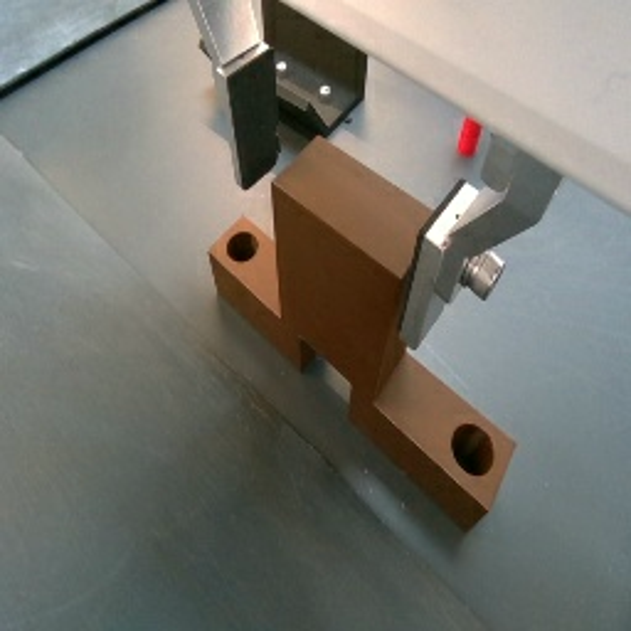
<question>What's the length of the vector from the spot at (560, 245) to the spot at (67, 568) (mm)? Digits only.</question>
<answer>311</answer>
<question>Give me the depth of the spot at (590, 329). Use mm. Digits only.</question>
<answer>241</answer>
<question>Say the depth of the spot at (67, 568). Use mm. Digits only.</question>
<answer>101</answer>
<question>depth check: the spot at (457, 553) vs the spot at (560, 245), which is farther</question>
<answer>spot at (560, 245)</answer>
